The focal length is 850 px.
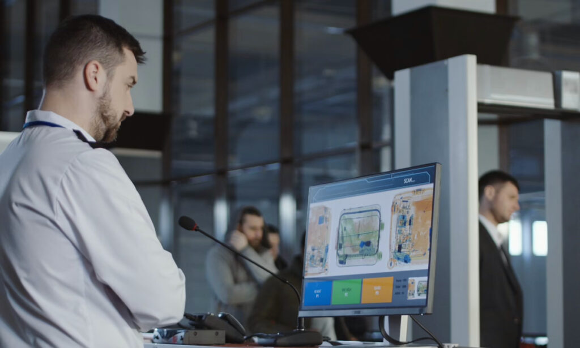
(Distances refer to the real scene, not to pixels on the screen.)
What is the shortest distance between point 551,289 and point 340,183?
1.15m

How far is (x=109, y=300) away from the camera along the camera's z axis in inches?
64.8

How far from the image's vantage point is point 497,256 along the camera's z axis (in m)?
3.58

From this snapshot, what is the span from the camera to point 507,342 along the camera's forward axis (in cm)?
346

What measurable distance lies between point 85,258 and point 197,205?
730 cm

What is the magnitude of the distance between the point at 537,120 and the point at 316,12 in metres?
2.57

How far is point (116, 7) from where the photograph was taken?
9492 mm

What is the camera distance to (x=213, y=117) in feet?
28.4

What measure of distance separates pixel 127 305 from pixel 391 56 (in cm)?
247

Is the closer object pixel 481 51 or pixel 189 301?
pixel 481 51

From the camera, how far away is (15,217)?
5.37ft

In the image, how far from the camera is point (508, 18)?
3.94 meters

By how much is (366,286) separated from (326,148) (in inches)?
191

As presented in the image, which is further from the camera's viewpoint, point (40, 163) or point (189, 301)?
point (189, 301)

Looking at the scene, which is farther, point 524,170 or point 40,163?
point 524,170

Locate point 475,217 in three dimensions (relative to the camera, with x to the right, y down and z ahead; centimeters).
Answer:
(57, 13, 262)

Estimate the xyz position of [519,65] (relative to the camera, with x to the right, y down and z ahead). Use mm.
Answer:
(1476, -699, 5473)

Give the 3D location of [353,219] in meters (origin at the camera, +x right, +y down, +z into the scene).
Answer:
(0.17, 0.12, 2.28)

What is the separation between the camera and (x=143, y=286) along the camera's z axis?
162cm

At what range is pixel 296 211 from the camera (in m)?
7.38

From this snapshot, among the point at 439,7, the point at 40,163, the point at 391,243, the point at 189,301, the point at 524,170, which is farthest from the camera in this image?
the point at 189,301

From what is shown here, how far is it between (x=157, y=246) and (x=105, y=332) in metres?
0.19

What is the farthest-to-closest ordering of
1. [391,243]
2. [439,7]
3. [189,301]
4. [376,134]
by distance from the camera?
[189,301]
[376,134]
[439,7]
[391,243]
